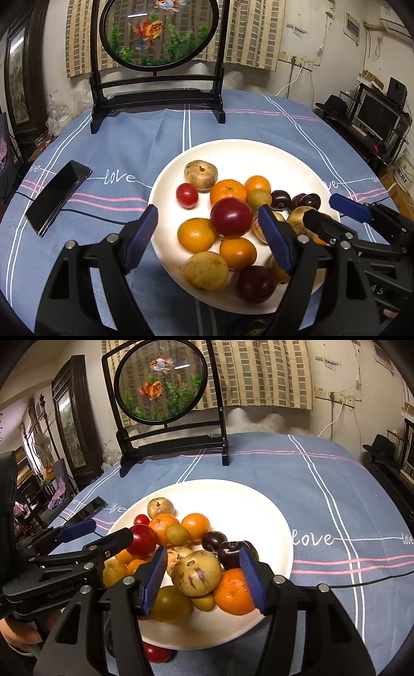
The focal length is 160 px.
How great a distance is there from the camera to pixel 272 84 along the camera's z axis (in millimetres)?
983

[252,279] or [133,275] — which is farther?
[133,275]

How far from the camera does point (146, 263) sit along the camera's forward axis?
14.5cm

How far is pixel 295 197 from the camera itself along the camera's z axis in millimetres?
196

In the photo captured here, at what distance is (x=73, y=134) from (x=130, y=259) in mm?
405

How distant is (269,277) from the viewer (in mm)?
105

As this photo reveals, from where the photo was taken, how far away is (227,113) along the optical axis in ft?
1.427

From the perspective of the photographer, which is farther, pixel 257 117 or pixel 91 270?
pixel 257 117

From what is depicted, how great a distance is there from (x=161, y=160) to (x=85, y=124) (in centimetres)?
28.9

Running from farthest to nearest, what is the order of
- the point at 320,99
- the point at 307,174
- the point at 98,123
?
the point at 320,99, the point at 98,123, the point at 307,174

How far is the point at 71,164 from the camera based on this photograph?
8.93 inches

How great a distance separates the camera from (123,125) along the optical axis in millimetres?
342

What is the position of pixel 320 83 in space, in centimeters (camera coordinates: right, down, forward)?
(95.0, -70.0, 95.5)

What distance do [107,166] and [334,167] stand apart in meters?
0.465

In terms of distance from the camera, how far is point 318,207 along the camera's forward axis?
6.32 inches

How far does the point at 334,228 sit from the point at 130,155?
0.299 m

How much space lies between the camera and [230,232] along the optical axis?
0.437 ft

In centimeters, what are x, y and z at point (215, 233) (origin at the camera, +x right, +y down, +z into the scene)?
(0.8, 6.4, 14.9)

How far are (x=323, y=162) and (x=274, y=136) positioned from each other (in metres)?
0.132

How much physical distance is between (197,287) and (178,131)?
30.5 cm

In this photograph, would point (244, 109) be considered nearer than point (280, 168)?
No

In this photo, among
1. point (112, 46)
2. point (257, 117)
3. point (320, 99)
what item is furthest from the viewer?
point (320, 99)

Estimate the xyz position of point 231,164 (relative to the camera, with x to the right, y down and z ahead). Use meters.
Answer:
(0.041, -0.006, 0.261)
